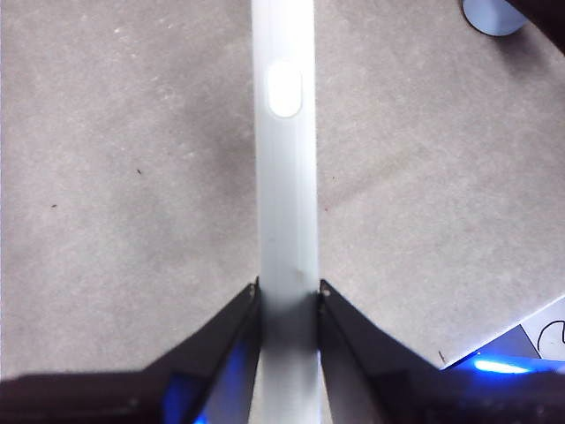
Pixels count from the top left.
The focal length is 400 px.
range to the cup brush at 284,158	4.5 inches.
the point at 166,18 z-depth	14.4 inches.
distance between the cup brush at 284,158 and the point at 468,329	10.3 inches.
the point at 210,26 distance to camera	14.3 inches.
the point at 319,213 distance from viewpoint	12.9 inches.
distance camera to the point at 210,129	13.5 inches.
